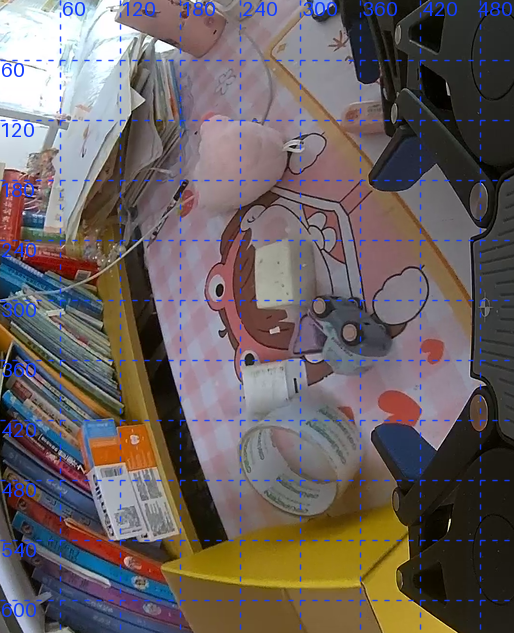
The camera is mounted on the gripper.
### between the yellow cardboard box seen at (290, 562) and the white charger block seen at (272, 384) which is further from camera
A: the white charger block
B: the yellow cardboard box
A

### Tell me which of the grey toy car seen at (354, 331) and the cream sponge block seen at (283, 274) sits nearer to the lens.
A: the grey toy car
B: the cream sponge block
A

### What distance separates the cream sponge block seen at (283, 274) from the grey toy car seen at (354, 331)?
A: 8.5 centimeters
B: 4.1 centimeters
A

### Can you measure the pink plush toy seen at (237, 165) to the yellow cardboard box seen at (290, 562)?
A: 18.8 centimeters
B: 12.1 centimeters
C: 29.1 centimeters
C

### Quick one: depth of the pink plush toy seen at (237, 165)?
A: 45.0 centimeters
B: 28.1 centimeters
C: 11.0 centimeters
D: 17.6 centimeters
B

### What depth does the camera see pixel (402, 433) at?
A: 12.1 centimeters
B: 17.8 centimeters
A

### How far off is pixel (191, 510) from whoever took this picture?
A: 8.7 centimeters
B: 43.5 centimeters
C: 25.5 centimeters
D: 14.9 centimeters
B

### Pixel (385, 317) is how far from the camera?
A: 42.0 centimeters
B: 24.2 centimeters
B

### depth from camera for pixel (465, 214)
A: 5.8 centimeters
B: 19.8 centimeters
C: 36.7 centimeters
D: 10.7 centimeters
B

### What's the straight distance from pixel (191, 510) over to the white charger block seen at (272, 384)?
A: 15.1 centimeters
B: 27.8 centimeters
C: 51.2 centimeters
B

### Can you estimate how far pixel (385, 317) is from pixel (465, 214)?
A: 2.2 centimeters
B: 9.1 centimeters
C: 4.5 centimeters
B

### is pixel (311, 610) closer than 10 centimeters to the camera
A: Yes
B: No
B

